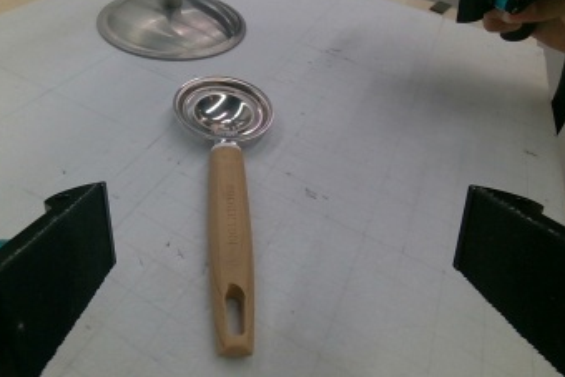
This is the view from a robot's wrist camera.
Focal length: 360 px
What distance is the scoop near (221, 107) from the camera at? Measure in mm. About 273 millimetres.
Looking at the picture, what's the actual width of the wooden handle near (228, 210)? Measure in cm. About 2.1 centimetres.
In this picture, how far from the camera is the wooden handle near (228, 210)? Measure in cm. About 19.9 centimetres.
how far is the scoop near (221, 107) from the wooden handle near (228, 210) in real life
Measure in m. About 0.104 metres.
